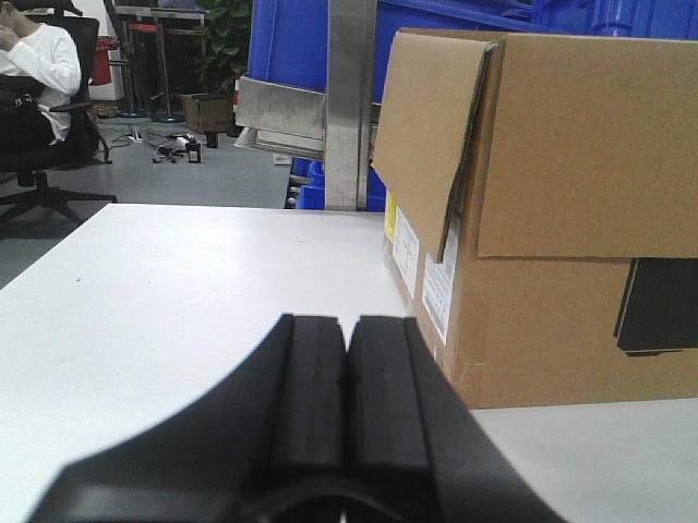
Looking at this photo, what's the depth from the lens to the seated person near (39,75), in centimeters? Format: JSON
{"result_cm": 226.4}
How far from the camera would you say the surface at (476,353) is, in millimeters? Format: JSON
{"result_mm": 341}
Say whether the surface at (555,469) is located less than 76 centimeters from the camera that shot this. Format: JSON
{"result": true}
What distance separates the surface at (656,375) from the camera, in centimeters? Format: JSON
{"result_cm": 36.7}
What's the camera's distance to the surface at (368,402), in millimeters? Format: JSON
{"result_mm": 81}
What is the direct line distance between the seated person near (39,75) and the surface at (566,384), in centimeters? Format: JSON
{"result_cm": 248.2}
